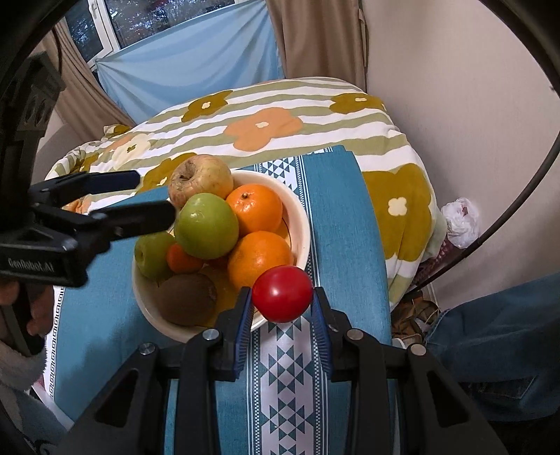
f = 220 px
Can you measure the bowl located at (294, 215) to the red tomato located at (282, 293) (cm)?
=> Looks like 11.6 cm.
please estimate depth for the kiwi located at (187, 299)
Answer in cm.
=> About 16.6 cm.
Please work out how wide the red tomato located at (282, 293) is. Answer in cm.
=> Maybe 3.2 cm.
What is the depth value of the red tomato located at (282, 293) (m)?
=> Roughly 0.104 m.
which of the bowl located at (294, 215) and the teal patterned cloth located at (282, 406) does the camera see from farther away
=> The bowl is further away.
